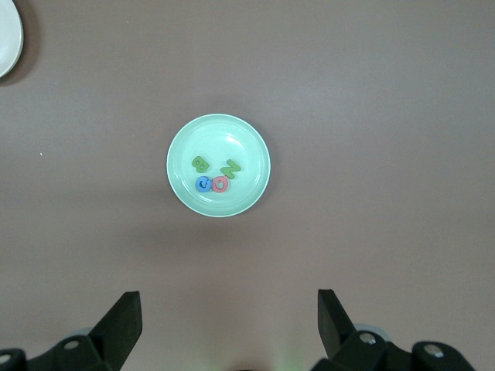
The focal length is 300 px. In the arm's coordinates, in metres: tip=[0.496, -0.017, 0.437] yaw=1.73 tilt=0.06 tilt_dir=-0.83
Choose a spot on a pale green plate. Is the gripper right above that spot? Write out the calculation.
Pale green plate: pixel (182, 196)
Spot straight below the gripper: (252, 184)
Gap right in the image ≈ -0.136 m
Gap up in the image ≈ -0.020 m
Image right, in the arm's axes = (cos(yaw), sin(yaw)) = (cos(1.73), sin(1.73)) = (-0.159, 0.987)
Image up, in the arm's axes = (-sin(yaw), cos(yaw)) = (-0.987, -0.159)
Move = gap right * image right + gap up * image up = -0.136 * (-0.159, 0.987) + (-0.020) * (-0.987, -0.159) = (0.041, -0.131) m
New position = tip + move = (0.496, -0.017) + (0.041, -0.131) = (0.537, -0.148) m
Distance to move = sqrt(0.041^2 + (-0.131)^2) = 0.137 m
Lined up (within 0.02 m)? 0.137 >= 0.02, so no
